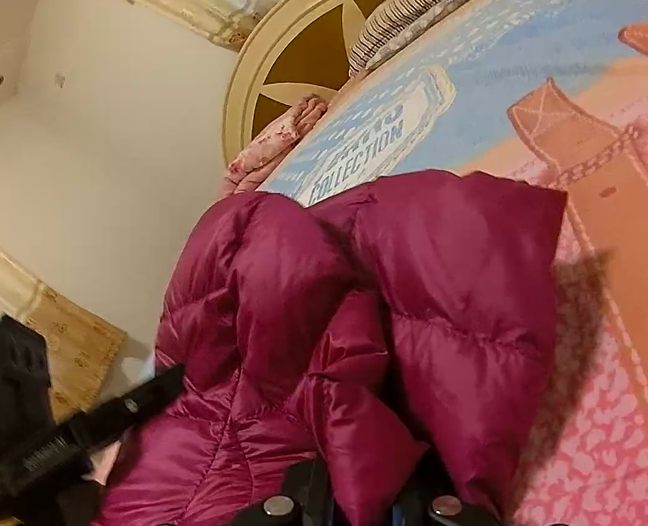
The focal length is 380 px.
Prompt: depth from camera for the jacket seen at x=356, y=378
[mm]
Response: About 100 millimetres.

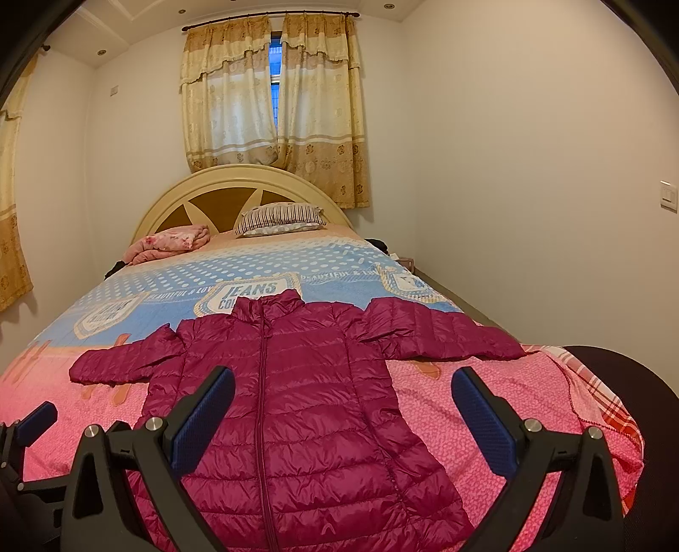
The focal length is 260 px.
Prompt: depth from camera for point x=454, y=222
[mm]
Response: About 1710 millimetres.

